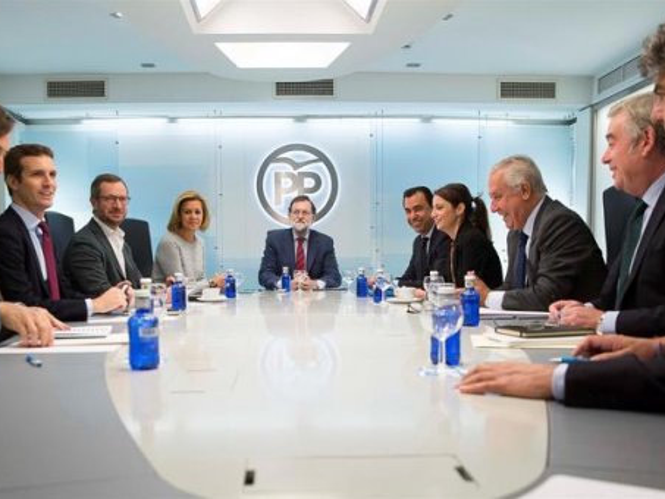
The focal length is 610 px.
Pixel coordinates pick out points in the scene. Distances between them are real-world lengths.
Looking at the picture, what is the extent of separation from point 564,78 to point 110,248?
199 inches

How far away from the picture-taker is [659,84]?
1.25 meters

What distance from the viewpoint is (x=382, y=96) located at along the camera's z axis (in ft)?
20.7

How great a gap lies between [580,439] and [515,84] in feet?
19.4

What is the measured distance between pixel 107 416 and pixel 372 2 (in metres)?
2.39

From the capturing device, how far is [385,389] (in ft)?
4.31

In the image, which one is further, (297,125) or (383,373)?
(297,125)

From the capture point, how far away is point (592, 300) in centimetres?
268

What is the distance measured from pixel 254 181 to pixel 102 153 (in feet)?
5.72

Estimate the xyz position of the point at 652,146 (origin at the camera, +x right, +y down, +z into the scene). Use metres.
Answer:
(1.08, -0.35, 2.06)

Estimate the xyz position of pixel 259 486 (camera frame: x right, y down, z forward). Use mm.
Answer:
(-101, 327, 843)

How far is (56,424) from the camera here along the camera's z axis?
3.61 ft

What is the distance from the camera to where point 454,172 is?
7084 millimetres

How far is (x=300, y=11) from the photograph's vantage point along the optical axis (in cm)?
304

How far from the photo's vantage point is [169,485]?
845 millimetres

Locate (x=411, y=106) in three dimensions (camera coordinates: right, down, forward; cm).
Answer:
(84, -152, 648)

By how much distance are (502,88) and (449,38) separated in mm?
1418

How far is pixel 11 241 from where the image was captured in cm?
242

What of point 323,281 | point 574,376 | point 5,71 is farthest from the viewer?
point 5,71

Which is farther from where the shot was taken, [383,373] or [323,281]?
[323,281]

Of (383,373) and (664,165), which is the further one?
(664,165)

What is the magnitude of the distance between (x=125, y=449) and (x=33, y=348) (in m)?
0.97

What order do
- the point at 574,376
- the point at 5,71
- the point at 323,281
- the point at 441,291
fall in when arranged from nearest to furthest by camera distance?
the point at 574,376
the point at 441,291
the point at 323,281
the point at 5,71
